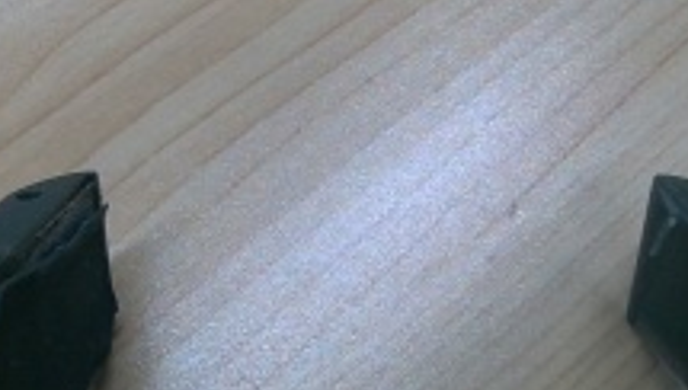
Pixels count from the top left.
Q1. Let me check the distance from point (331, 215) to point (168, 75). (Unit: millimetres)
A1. approx. 40 mm

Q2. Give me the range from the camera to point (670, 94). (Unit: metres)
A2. approx. 0.126 m

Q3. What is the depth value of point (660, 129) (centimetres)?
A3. approx. 12.2 cm

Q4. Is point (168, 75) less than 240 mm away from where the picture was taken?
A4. yes

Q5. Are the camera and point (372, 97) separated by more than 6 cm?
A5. yes

